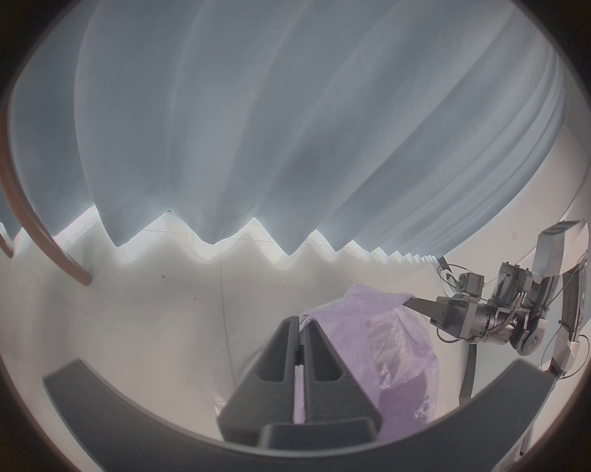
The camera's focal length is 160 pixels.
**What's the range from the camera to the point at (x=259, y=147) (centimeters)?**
Somewhere near 19.5 cm.

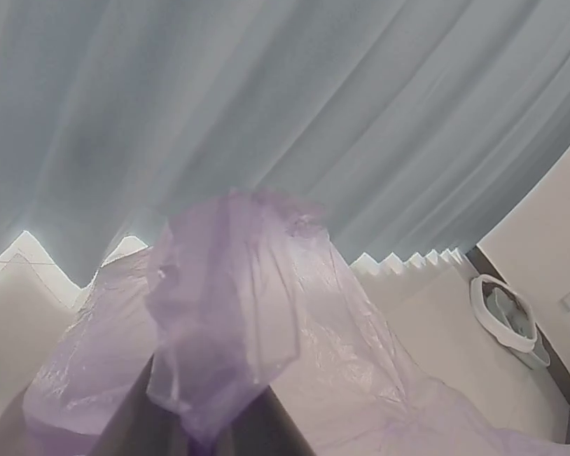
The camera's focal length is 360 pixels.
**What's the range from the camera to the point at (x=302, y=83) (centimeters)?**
Somewhere near 47.0 cm.

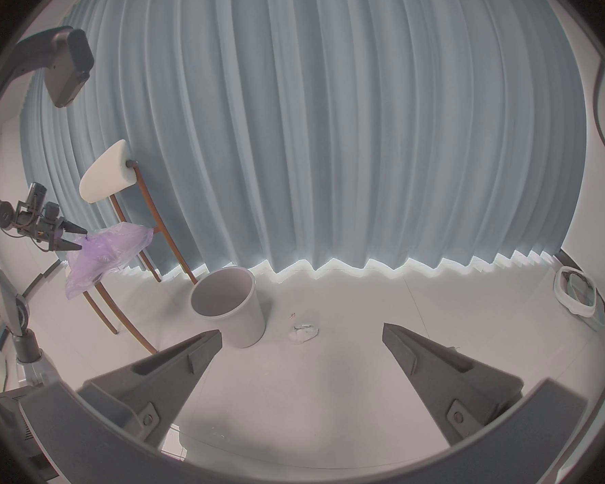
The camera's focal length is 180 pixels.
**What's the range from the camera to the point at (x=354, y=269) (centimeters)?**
Somewhere near 85.6 cm.

